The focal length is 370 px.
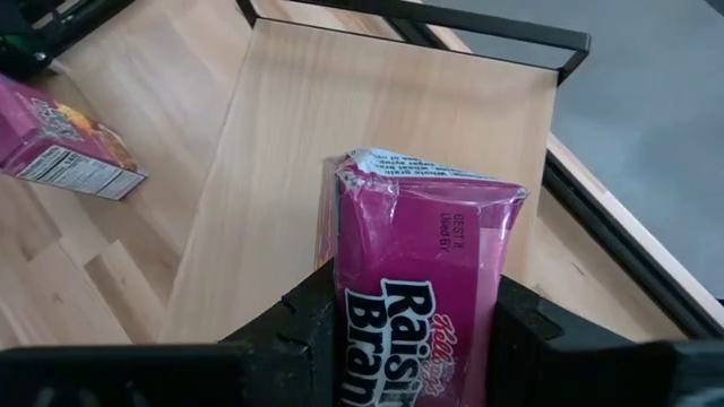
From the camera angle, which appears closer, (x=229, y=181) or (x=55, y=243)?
(x=229, y=181)

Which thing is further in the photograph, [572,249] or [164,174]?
[164,174]

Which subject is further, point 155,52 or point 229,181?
point 155,52

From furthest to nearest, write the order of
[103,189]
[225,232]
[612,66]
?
[612,66] → [103,189] → [225,232]

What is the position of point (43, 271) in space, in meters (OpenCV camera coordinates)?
(-0.332, 0.069, 0.368)

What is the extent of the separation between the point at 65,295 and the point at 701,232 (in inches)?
62.96

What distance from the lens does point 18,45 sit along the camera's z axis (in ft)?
1.219

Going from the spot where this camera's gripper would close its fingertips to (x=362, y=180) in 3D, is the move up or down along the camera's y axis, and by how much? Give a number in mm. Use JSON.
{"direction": "up", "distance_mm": 23}

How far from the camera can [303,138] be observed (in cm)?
22.2

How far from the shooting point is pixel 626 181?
47.78 inches

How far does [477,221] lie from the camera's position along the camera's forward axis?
0.073 metres

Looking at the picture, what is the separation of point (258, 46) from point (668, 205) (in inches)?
56.20

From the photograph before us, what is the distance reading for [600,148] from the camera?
1.237 meters

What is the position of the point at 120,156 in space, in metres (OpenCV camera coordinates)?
(-0.241, -0.046, 0.351)

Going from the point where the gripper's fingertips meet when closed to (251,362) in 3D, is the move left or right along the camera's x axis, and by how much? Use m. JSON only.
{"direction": "left", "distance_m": 0.022}

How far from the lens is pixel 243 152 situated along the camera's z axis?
222 millimetres

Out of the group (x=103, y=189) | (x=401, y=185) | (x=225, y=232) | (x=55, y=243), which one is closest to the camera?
(x=401, y=185)

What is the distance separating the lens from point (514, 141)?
21.5cm

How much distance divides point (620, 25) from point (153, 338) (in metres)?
1.668

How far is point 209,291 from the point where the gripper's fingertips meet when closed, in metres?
0.145

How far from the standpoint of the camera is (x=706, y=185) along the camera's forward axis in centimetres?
120.0

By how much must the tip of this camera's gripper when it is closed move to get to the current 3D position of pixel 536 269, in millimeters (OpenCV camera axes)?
(147, 43, 235)

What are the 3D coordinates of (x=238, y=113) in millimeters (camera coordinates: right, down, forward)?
(-82, -56, 227)

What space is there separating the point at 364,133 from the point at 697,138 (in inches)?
59.49

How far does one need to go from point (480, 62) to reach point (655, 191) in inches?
51.82

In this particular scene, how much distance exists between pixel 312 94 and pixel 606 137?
133.1 cm

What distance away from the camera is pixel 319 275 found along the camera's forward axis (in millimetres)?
86
